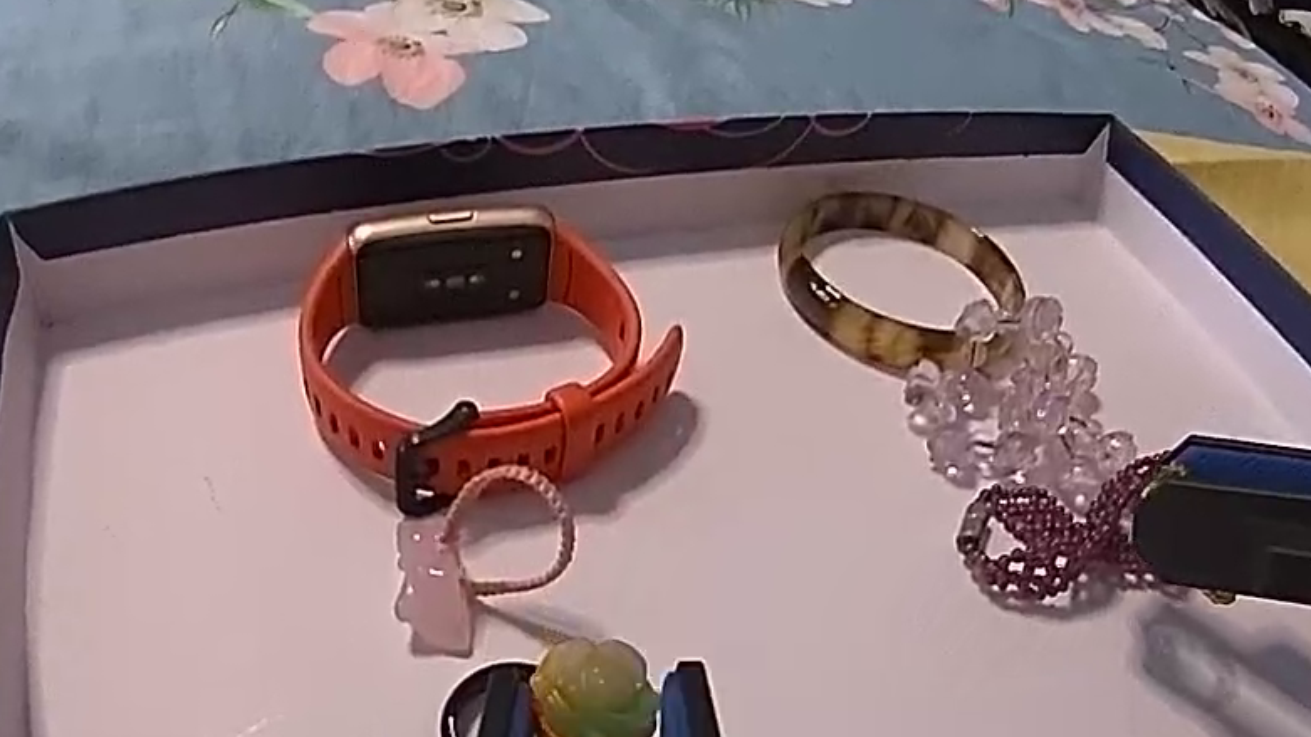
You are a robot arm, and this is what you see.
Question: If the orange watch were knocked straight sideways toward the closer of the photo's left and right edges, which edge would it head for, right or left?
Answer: Left.

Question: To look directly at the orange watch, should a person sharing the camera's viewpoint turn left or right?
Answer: Left.

